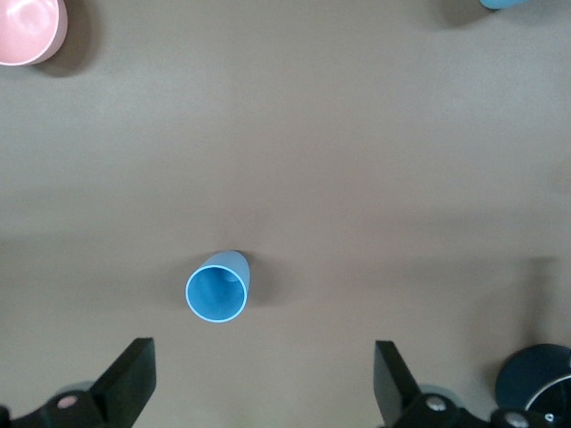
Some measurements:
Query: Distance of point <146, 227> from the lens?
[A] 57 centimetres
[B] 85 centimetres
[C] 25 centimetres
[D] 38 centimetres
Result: A
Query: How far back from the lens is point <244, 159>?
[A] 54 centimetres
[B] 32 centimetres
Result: A
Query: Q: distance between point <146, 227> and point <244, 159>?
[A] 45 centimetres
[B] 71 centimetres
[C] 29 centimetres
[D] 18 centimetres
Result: D
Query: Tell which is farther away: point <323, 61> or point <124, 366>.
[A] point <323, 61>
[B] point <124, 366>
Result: A
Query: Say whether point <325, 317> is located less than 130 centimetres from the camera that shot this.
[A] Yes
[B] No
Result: A
